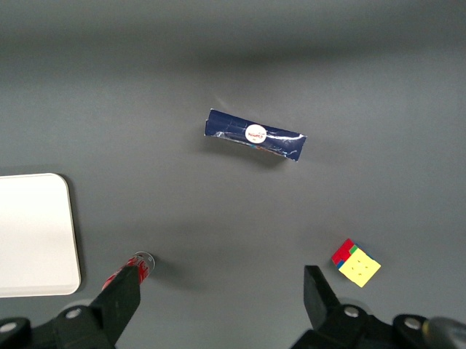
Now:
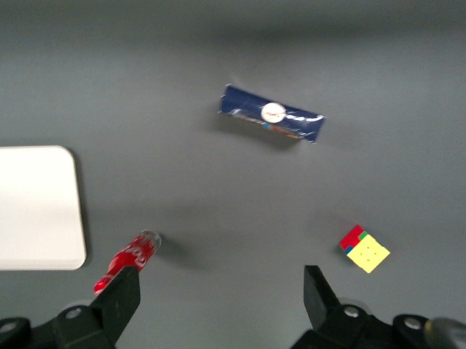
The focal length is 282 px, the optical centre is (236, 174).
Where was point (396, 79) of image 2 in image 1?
[375, 96]
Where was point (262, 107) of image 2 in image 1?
[245, 129]
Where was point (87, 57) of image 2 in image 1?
[79, 87]
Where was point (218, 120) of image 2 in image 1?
[206, 141]
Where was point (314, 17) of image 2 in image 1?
[294, 41]
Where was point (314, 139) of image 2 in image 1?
[296, 158]
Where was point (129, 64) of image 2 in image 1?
[119, 91]
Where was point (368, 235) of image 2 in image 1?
[358, 249]
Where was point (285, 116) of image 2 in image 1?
[267, 137]
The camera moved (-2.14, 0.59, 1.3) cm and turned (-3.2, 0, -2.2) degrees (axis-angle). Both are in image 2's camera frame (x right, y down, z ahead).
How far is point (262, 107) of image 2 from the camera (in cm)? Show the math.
Same point in image 1: (245, 129)
Lens distortion: small
Corrected for the turn = (245, 129) rotated by (3.2, 0, 2.2) degrees = (247, 113)
Disparity in x = 247 - 262 = -15 px
Pixels from centre = 247 - 236 = 11 px
Depth = (focal length * move right - pixels from centre * move ahead) / disparity = (282 * (-2.14) - 11 * 1.3) / (-15) = (-603.48 - 14.3) / (-15) = -617.78 / (-15) = 41.2 cm
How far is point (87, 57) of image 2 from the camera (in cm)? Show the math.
Same point in image 1: (79, 87)
Lens distortion: small
Corrected for the turn = (79, 87) rotated by (3.2, 0, 2.2) degrees = (80, 63)
Disparity in x = 80 - 87 = -7 px, too small to triangulate
Depth by eye: about 53.8 cm
